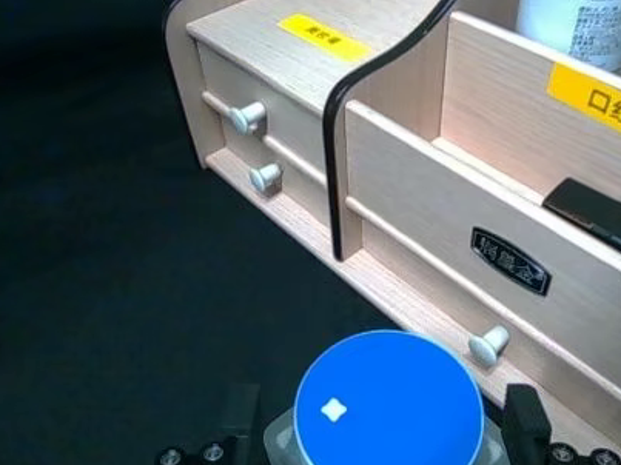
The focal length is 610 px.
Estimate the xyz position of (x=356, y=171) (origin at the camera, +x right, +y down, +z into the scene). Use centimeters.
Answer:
(1.8, -2.4, 23.5)

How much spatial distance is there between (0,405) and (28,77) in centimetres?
25.7

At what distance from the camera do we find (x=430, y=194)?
0.669ft

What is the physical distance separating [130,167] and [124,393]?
0.474ft

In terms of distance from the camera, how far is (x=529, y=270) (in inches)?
7.19

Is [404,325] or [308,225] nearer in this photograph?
[404,325]

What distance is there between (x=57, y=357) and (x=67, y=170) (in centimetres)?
12.8

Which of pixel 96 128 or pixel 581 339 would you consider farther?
pixel 96 128

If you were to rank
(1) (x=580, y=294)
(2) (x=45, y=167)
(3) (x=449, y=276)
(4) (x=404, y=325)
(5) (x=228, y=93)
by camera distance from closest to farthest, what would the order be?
1. (1) (x=580, y=294)
2. (3) (x=449, y=276)
3. (4) (x=404, y=325)
4. (5) (x=228, y=93)
5. (2) (x=45, y=167)

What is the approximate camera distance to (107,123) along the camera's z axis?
14.88 inches

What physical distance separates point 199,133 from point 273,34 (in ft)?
0.249

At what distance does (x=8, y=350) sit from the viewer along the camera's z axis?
0.266m

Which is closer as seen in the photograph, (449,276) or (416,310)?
(449,276)

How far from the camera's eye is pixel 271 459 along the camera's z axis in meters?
0.195

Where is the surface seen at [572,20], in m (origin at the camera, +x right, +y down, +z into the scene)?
(0.091, -0.073, 0.200)

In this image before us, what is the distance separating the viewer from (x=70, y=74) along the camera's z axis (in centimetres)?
42.3

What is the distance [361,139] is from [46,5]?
396 millimetres

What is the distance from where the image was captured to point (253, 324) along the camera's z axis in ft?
0.865

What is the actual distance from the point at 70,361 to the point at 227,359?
0.214ft

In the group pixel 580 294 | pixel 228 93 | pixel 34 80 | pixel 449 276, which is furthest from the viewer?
pixel 34 80

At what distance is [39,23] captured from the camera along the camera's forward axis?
1.577ft

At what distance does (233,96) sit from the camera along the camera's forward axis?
0.944ft

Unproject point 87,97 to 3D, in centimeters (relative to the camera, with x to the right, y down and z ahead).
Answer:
(-14.4, -8.8, 40.1)
